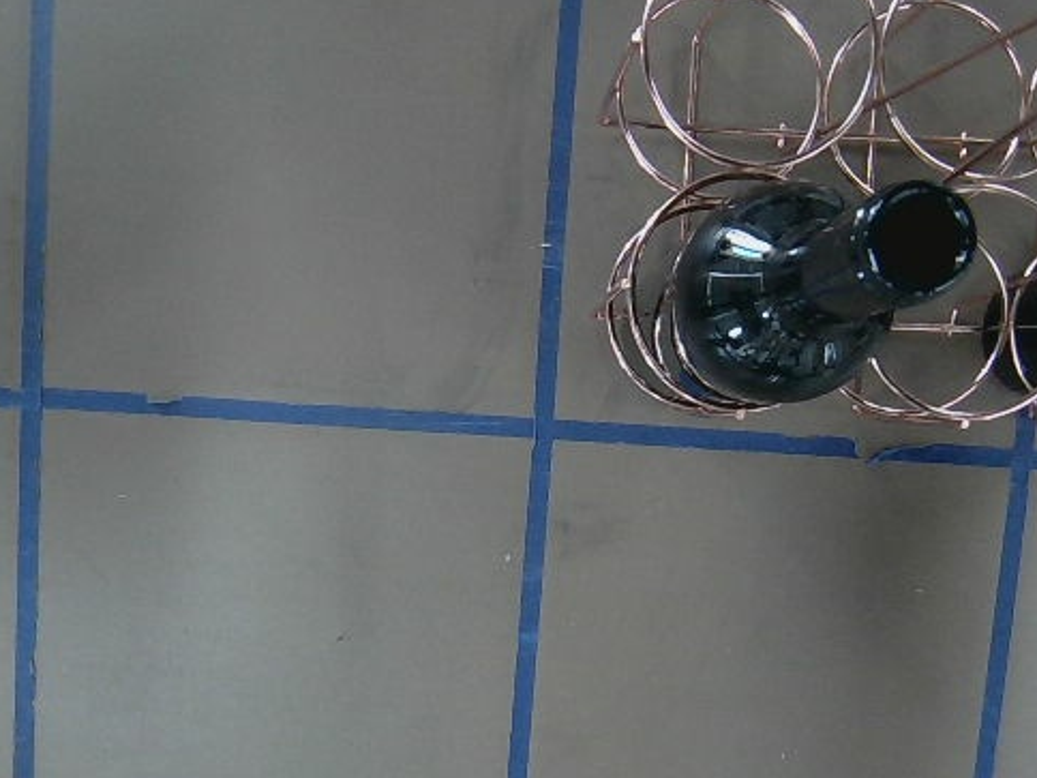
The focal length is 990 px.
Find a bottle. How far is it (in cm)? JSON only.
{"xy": [791, 281], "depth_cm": 27.9}
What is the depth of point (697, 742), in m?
0.50
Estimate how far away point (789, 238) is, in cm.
28.9
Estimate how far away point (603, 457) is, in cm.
48.3
